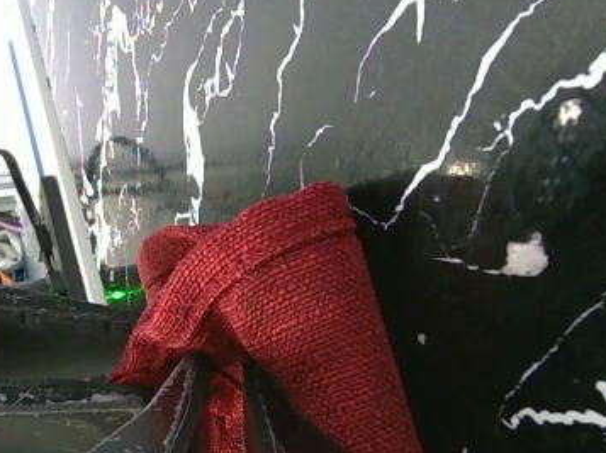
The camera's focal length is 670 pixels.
Is 4 in more than the distance from the fingertips to the cloth at (272, 285)?
Answer:
yes
